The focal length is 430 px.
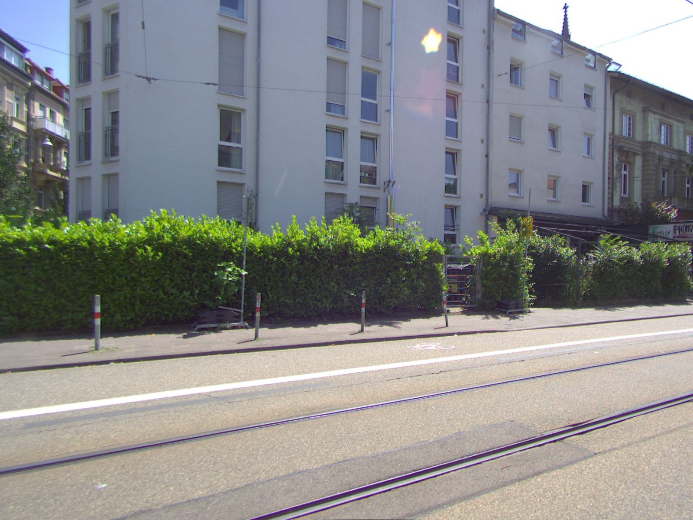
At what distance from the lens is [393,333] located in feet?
30.8

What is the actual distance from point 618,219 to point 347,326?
26.7 m

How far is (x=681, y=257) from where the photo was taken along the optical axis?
18775 millimetres

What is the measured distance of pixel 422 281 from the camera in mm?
12502

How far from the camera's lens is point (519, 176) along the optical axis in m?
23.0

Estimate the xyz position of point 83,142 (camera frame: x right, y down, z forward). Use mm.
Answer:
(-9564, -4105, 16231)

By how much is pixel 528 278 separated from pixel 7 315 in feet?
55.4

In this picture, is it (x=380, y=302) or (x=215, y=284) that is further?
(x=380, y=302)

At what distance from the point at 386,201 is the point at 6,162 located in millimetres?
23519

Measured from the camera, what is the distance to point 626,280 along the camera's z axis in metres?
17.5

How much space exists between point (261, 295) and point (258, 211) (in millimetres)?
6630

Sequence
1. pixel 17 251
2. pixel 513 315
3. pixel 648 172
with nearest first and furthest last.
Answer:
1. pixel 17 251
2. pixel 513 315
3. pixel 648 172

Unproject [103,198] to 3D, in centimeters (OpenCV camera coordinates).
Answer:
(-832, -203, 1524)

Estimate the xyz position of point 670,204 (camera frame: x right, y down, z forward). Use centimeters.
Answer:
(2140, -355, 2686)

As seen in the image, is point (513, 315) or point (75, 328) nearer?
point (75, 328)

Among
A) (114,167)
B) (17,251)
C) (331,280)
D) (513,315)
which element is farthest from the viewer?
(114,167)

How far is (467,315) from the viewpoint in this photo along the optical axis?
12.5 meters

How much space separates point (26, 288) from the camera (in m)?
8.52

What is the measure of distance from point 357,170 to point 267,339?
11.7 m

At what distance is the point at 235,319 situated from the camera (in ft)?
32.7

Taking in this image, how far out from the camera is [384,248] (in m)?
12.2

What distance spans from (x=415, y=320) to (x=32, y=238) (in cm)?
846

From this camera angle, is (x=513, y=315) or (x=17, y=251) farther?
(x=513, y=315)
